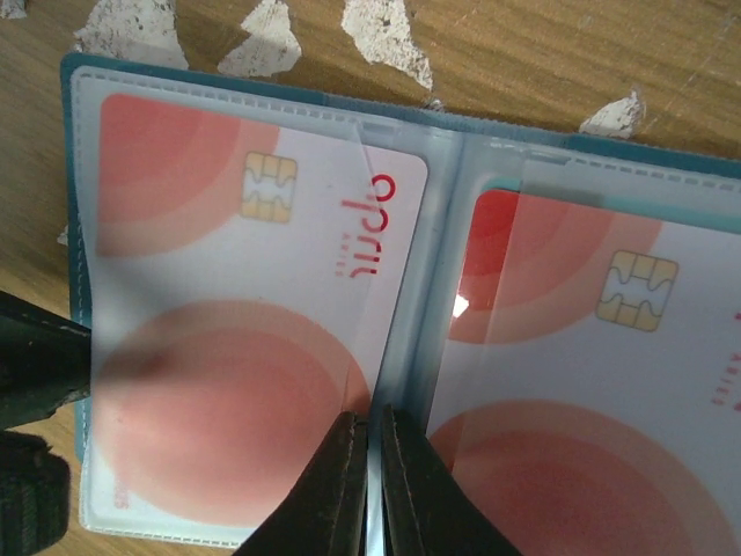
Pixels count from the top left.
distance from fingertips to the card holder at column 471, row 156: 59 mm.
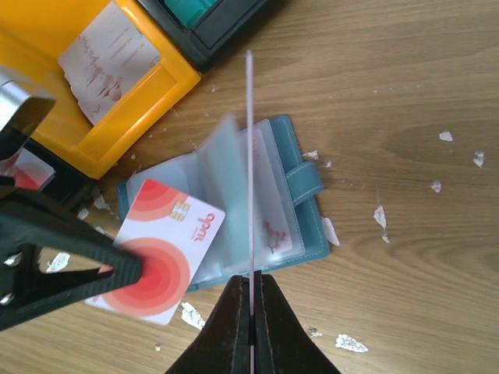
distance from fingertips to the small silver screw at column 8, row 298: 139 mm.
